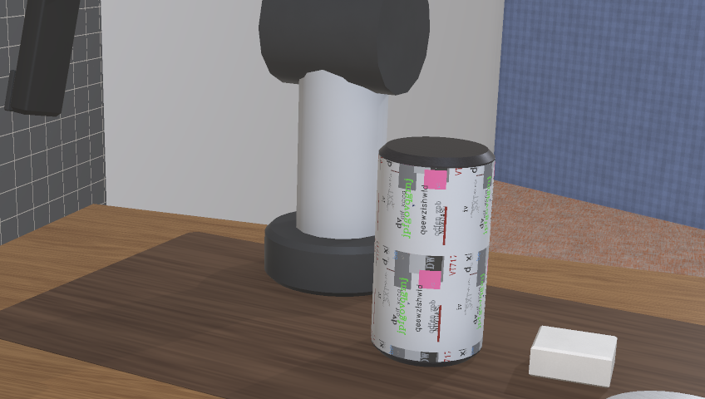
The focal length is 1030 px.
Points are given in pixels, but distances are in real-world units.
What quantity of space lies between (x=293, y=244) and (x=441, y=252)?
15.6cm

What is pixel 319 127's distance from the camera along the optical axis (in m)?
0.688

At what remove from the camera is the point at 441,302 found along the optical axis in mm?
574

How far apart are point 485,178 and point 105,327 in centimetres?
24.8

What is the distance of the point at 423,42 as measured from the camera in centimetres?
70.7

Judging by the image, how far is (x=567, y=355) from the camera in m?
0.570

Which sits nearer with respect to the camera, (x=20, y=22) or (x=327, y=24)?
(x=327, y=24)

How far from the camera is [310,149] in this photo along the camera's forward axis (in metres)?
0.697

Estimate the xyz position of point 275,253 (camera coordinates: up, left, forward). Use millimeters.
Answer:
(-37, 53, 706)

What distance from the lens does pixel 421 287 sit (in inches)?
22.51

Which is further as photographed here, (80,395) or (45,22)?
(80,395)

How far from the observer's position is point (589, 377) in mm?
569

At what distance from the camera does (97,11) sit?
6.612 ft

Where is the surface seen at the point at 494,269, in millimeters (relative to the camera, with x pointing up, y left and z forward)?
(-52, -105, 763)

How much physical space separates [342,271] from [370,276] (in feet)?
0.064

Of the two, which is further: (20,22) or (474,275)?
(20,22)

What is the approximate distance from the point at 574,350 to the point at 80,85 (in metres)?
1.582
